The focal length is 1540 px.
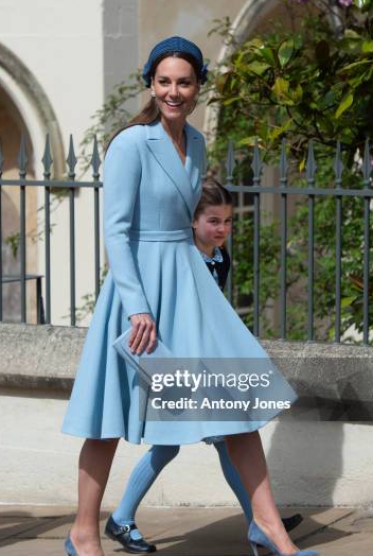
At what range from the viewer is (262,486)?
4.98 meters

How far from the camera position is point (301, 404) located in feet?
20.1

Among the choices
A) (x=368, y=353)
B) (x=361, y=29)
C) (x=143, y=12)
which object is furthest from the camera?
(x=143, y=12)

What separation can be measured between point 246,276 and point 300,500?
256 cm

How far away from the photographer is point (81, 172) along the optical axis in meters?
10.7

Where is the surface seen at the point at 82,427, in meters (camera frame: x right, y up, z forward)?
(-0.33, -0.48, 4.93)

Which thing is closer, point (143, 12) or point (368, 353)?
point (368, 353)

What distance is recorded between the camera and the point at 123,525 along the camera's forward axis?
17.8 ft

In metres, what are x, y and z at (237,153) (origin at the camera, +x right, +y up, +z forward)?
(0.32, 0.78, 9.74)

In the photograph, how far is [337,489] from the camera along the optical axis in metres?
6.14

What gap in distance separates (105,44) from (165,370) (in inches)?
260

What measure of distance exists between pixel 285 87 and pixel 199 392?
1.93m

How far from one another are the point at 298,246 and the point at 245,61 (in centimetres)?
222

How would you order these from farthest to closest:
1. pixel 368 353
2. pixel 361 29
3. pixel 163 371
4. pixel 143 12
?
pixel 143 12, pixel 361 29, pixel 368 353, pixel 163 371

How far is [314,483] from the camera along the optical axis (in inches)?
242

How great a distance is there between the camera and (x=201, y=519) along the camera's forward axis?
6.14m

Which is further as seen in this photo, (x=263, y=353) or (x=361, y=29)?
(x=361, y=29)

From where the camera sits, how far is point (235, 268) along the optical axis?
852 cm

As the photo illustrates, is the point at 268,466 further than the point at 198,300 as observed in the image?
Yes

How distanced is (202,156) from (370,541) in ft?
4.98

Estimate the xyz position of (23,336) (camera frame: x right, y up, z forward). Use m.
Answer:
(-0.68, -0.25, 6.50)

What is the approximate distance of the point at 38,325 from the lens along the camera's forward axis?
6551 mm

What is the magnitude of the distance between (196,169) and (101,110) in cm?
525
